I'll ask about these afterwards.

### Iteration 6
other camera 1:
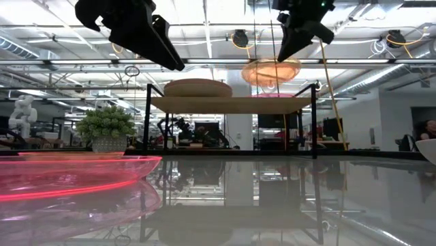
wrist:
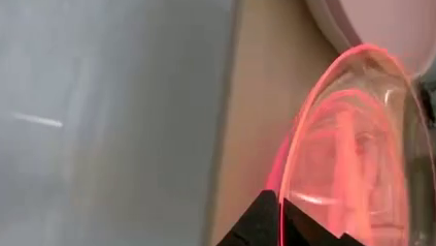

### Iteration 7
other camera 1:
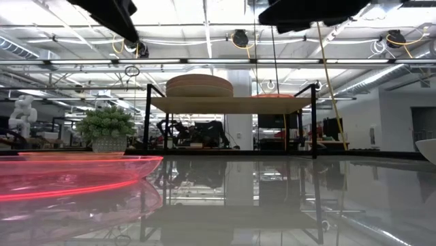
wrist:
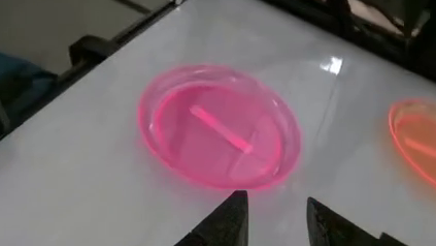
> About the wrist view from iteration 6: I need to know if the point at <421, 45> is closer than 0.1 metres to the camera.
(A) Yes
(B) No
(B)
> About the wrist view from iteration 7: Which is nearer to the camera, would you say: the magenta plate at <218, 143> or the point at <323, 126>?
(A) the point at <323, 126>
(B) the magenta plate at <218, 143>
(B)

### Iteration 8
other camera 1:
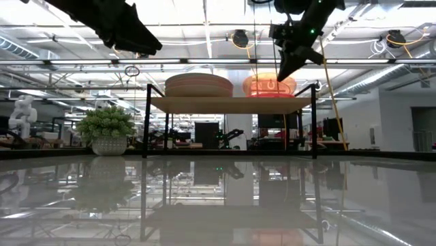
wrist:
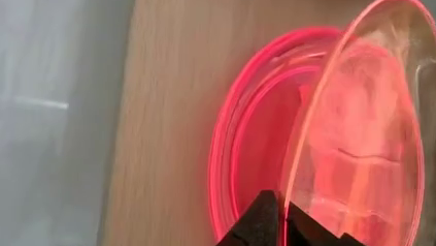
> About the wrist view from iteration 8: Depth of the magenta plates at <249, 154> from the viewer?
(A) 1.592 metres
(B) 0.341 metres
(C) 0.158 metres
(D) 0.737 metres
(C)
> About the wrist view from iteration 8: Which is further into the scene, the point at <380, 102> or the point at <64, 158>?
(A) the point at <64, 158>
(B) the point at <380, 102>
(A)
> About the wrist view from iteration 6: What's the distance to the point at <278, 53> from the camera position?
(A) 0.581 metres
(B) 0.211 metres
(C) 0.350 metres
(B)
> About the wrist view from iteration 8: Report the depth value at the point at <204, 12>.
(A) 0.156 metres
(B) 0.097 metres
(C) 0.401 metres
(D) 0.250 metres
(A)
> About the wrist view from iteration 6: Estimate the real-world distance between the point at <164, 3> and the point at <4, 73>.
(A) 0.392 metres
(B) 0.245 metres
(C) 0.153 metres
(C)
